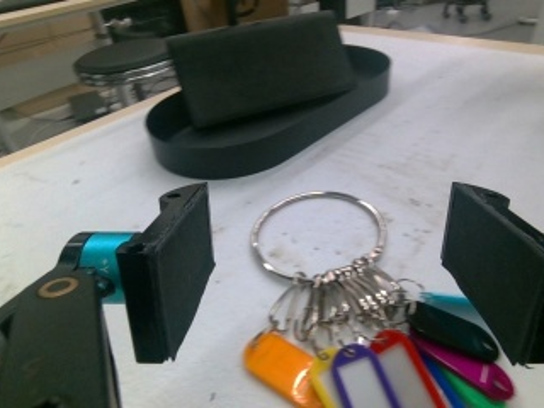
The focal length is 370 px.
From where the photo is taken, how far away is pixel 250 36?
1.255 feet

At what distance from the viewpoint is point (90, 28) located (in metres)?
1.732

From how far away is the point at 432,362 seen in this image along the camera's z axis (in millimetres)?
155

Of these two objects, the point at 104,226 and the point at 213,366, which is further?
the point at 104,226

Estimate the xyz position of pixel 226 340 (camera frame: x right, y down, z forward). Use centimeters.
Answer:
(-2.3, 7.0, 19.0)

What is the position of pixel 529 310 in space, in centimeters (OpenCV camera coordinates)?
(5.1, 2.1, 6.9)

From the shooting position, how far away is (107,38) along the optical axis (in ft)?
5.839

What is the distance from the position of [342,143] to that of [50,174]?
0.272m

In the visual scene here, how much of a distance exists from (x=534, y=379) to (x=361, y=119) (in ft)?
0.889

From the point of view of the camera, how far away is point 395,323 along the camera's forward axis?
17.2 cm

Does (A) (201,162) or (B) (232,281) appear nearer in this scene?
(B) (232,281)

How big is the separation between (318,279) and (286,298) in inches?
0.82

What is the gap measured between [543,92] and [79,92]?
247.5cm

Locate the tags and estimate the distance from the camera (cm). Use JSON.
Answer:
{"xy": [369, 357], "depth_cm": 16.0}

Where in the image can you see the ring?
(318, 247)

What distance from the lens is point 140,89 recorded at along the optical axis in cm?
123.1

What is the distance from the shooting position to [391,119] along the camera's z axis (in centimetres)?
36.2

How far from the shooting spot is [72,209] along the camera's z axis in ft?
0.995

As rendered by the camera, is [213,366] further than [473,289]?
Yes
